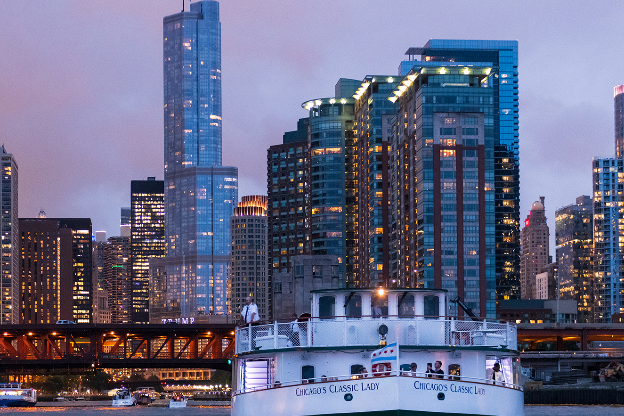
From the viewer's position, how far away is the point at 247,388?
188 feet

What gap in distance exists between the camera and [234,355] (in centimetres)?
5993

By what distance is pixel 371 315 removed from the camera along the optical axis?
2113 inches

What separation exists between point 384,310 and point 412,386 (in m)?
8.10

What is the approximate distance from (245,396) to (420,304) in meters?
9.63

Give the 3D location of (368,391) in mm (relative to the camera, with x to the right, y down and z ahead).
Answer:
(2362, 7685, 47911)

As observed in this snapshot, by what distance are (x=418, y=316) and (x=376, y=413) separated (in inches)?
265

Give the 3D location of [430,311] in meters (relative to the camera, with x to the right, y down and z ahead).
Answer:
(5.71, 4.99, 55.11)

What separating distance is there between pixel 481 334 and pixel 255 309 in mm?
11558

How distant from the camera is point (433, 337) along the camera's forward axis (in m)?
53.5

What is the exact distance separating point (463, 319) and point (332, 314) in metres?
6.62

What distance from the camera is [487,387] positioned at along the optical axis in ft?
167

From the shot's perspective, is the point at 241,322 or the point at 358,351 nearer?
the point at 358,351

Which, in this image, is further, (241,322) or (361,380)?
(241,322)

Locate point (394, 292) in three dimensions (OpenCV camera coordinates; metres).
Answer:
(3.91, 4.01, 54.05)

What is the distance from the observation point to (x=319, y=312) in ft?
181

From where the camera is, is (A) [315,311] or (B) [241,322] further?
(B) [241,322]

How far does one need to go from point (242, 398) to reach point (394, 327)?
28.7ft

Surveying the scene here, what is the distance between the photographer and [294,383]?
51.2m

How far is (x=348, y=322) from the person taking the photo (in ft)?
174

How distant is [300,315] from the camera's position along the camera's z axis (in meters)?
54.5
